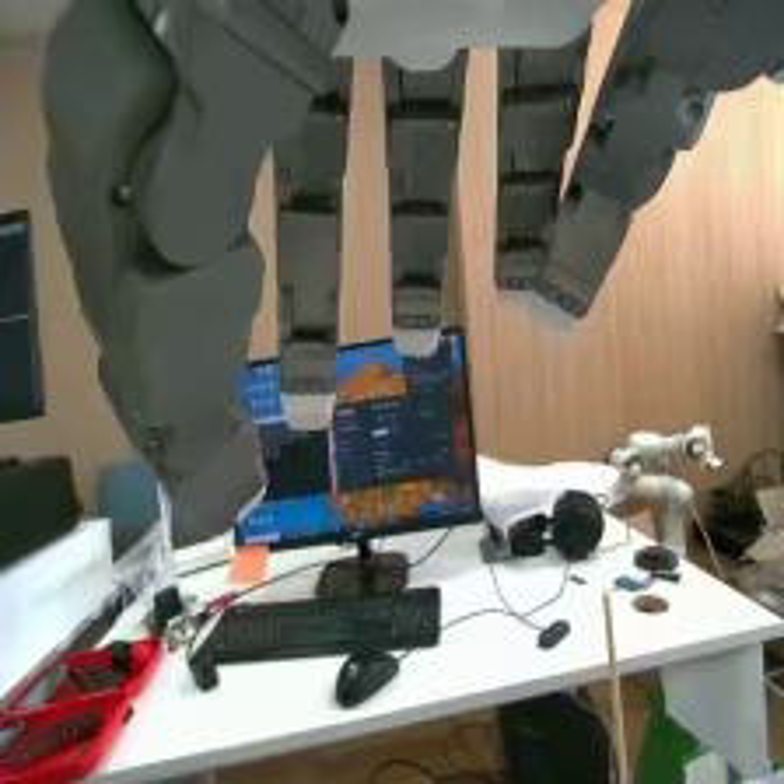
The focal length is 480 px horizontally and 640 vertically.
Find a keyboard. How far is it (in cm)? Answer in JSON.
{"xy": [407, 617], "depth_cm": 87.0}
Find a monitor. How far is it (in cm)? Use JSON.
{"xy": [397, 456], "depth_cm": 105.3}
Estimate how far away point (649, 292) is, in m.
2.772
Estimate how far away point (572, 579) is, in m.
0.944
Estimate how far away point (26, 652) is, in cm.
95.0
